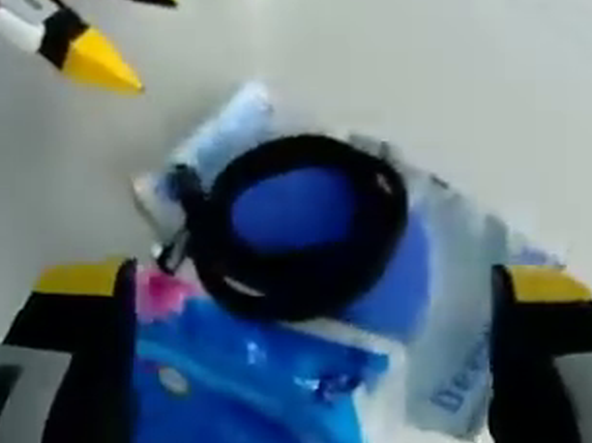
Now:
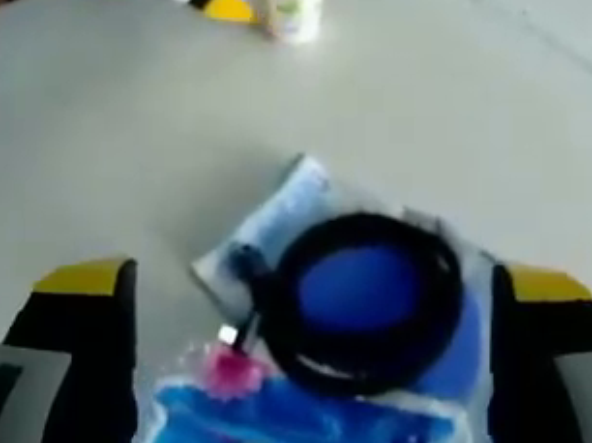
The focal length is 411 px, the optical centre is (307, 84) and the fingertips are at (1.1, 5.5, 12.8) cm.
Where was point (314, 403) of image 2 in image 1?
[239, 328]
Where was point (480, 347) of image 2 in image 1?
[428, 279]
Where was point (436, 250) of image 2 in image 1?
[378, 172]
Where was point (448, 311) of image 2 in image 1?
[387, 232]
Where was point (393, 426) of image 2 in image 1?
[322, 359]
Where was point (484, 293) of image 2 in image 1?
[434, 221]
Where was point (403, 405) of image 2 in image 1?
[334, 336]
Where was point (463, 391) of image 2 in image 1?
[404, 326]
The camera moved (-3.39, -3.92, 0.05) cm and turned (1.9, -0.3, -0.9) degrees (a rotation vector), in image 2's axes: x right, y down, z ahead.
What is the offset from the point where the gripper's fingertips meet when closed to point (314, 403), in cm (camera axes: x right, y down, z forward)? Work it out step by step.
Match in image 1: (239, 328)
Lens distortion: too large to triangulate
Depth by eye ~ 14.9 cm
Right of the camera ~ 0.3 cm
Down from the camera ~ 14.8 cm
From the fingertips = (right, down, depth) - fingertips = (0.3, 14.8, 14.9) - (1.1, 5.5, 12.8) = (-0.8, 9.3, 2.1) cm
Between the fingers? no
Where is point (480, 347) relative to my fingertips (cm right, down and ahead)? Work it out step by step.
Match in image 1: (428, 279)
Lens distortion: too large to triangulate
Depth by eye ~ 16.7 cm
Right of the camera ~ 9.0 cm
Down from the camera ~ 13.6 cm
From the fingertips = (right, down, depth) - fingertips = (9.0, 13.6, 16.7) - (1.1, 5.5, 12.8) = (7.9, 8.1, 3.9) cm
Between the fingers? no
